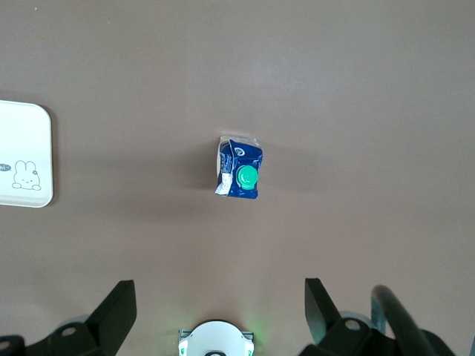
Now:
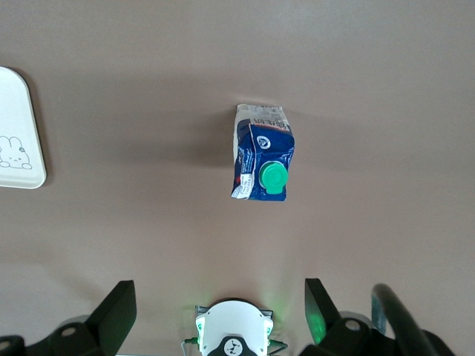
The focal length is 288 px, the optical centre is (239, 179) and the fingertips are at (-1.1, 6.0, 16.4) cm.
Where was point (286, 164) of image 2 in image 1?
[257, 167]
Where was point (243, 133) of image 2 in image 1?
[224, 146]
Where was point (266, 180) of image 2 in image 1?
[241, 178]
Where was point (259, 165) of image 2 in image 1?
[236, 167]
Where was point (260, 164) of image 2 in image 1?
[237, 166]
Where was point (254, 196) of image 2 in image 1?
[232, 193]
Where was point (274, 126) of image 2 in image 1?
[247, 143]
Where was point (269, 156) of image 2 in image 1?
[244, 160]
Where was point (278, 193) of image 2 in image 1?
[251, 189]
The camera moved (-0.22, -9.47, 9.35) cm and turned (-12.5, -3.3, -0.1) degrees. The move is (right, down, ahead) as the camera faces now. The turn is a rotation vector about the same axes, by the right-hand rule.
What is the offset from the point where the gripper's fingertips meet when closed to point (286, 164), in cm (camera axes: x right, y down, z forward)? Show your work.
Match in image 1: (257, 167)
Lens distortion: small
Corrected for the turn = (257, 167) rotated by (12.5, 3.3, 0.1) degrees = (275, 102)
Disparity in y = 102 - 164 = -62 px
Pixels from centre = 102 - 179 = -77 px
Depth = (focal length * move down - pixels from centre * move ahead) / disparity = (288 * (-9.47) - (-77) * 9.35) / (-62) = (-2727.36 - (-719.95)) / (-62) = -2007.41 / (-62) = 32.4 cm
Right of the camera = (x - centre x) * depth / focal length = (286 - 239) * 32.4 / 288 = 5.3 cm
Down from the camera = (y - centre y) * depth / focal length = (164 - 179) * 32.4 / 288 = -1.7 cm
From the fingertips = (right, down, depth) - fingertips = (5.3, -1.7, 32.4) - (-1.1, 6.0, 16.4) = (6.4, -7.7, 16.0) cm
Between the fingers? no
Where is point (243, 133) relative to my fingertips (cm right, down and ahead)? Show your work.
Match in image 1: (224, 146)
Lens distortion: small
Corrected for the turn = (224, 146) rotated by (12.5, 3.3, 0.1) degrees = (240, 80)
Disparity in y = 80 - 133 = -53 px
Pixels from centre = 80 - 179 = -99 px
Depth = (focal length * move down - pixels from centre * move ahead) / disparity = (288 * (-9.47) - (-99) * 9.35) / (-53) = (-2727.36 - (-925.65)) / (-53) = -1801.71 / (-53) = 34.0 cm
Right of the camera = (x - centre x) * depth / focal length = (243 - 239) * 34.0 / 288 = 0.5 cm
Down from the camera = (y - centre y) * depth / focal length = (133 - 179) * 34.0 / 288 = -5.4 cm
From the fingertips = (right, down, depth) - fingertips = (0.5, -5.4, 34.0) - (-1.1, 6.0, 16.4) = (1.6, -11.4, 17.6) cm
Between the fingers? no
